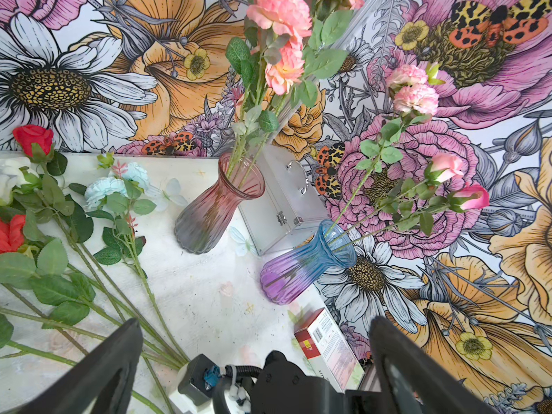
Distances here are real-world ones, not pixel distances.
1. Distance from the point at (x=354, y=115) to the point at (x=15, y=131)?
roughly 0.741 m
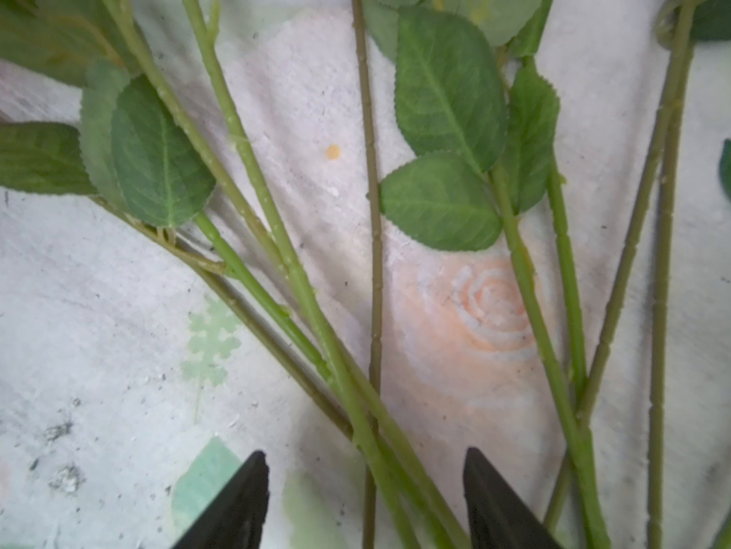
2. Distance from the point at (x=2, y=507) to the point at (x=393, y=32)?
roughly 0.220 m
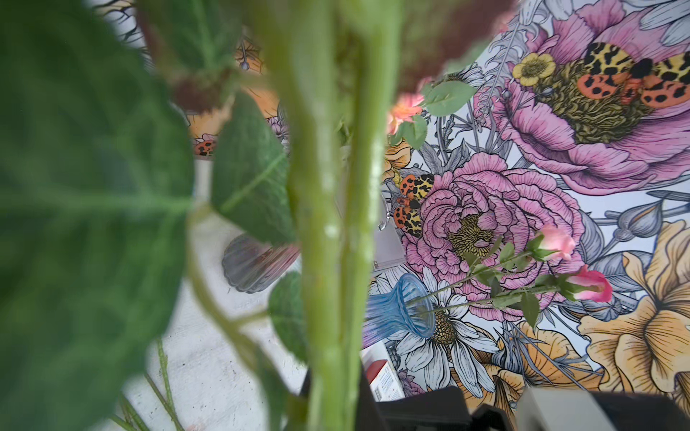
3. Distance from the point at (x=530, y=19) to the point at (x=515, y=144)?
roughly 0.230 m
